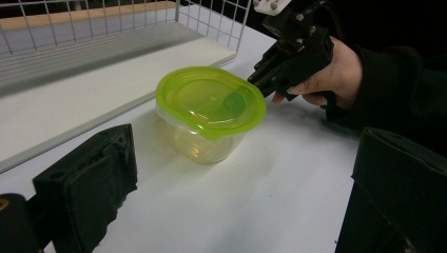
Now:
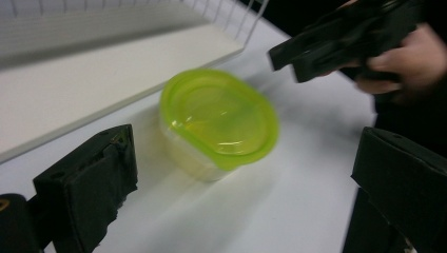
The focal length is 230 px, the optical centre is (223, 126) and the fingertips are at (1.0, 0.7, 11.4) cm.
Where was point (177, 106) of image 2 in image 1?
[171, 98]
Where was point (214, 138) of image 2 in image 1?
[208, 118]
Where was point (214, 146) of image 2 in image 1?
[209, 124]
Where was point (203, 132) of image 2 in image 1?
[197, 115]
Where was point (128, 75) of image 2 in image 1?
[130, 84]
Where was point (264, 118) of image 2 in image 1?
[251, 98]
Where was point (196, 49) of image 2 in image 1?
[191, 57]
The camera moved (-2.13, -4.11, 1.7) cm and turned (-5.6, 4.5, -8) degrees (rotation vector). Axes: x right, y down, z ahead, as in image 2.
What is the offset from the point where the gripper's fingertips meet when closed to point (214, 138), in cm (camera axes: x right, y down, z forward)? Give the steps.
In image 1: (208, 118)
Lens distortion: small
Without the rotation = (208, 118) rotated by (5.6, -4.5, 8) degrees = (192, 92)
Parallax in y = 92 - 138 = -46 px
Pixels from centre = 92 - 126 = -34 px
Depth = (focal length · move down - pixels from centre · move ahead) / parallax = (230 · (-4.11) - (-34) · 1.7) / (-46) = (-945.3 - (-57.8)) / (-46) = -887.5 / (-46) = 19.3 cm
Right of the camera = (x - centre x) · depth / focal length = (214 - 223) · 19.3 / 230 = -0.8 cm
Down from the camera = (y - centre y) · depth / focal length = (138 - 126) · 19.3 / 230 = 1.0 cm
From the fingertips = (right, down, depth) - fingertips = (-0.8, 1.0, 19.3) - (1.0, 0.7, 11.4) = (-1.8, 0.3, 7.9) cm
Would the fingertips close on that exact spot? no
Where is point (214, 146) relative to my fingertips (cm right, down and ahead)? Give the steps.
In image 1: (209, 124)
Lens distortion: small
Without the rotation = (209, 124) rotated by (5.6, -4.5, 8) degrees = (193, 98)
Parallax in y = 98 - 146 = -48 px
Pixels from centre = 98 - 126 = -28 px
Depth = (focal length · move down - pixels from centre · move ahead) / parallax = (230 · (-4.11) - (-28) · 1.7) / (-48) = (-945.3 - (-47.6)) / (-48) = -897.7 / (-48) = 18.7 cm
Right of the camera = (x - centre x) · depth / focal length = (214 - 223) · 18.7 / 230 = -0.7 cm
Down from the camera = (y - centre y) · depth / focal length = (146 - 126) · 18.7 / 230 = 1.6 cm
From the fingertips = (right, down, depth) - fingertips = (-0.7, 1.6, 18.7) - (1.0, 0.7, 11.4) = (-1.7, 0.9, 7.3) cm
Would the fingertips close on that exact spot? no
